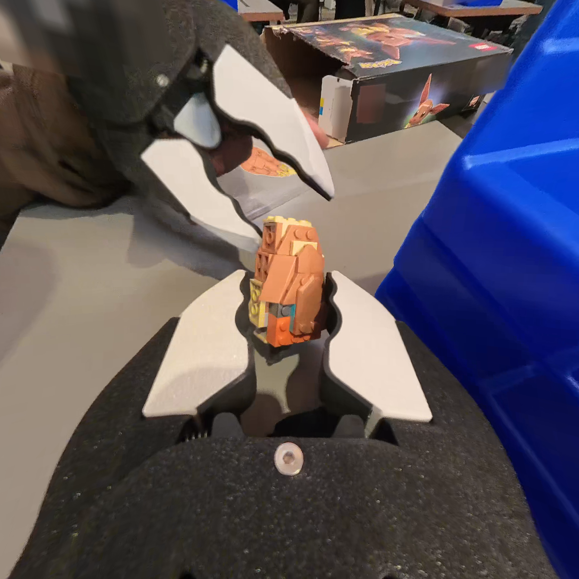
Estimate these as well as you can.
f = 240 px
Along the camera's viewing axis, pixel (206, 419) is 6.4 cm out.
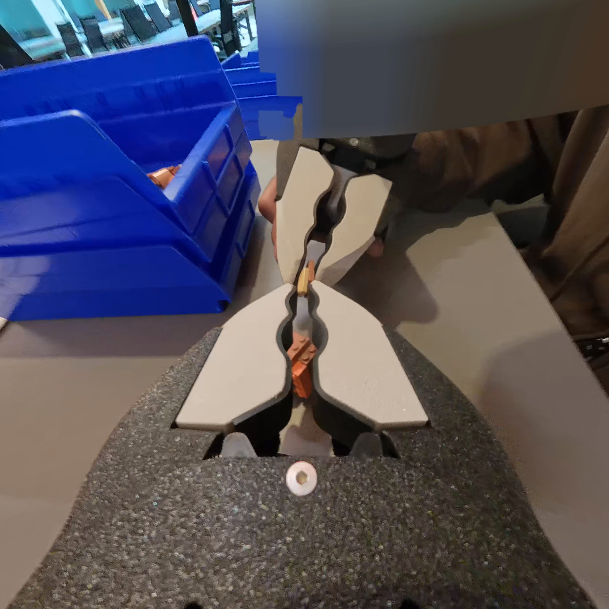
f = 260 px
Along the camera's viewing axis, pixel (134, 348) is 25.5 cm out.
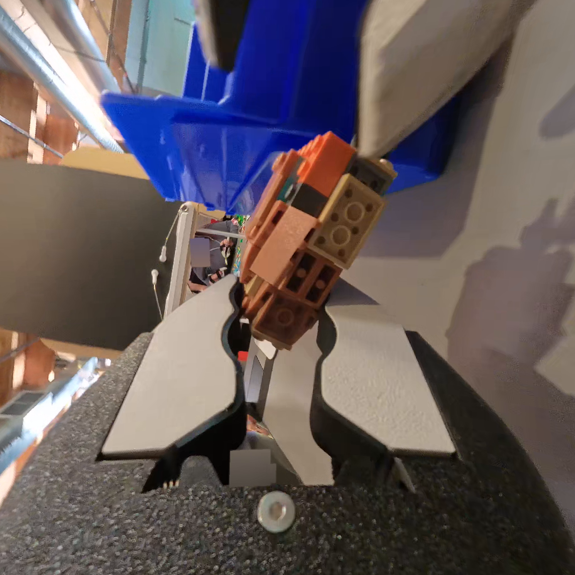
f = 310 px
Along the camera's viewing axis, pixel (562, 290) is 11.7 cm out.
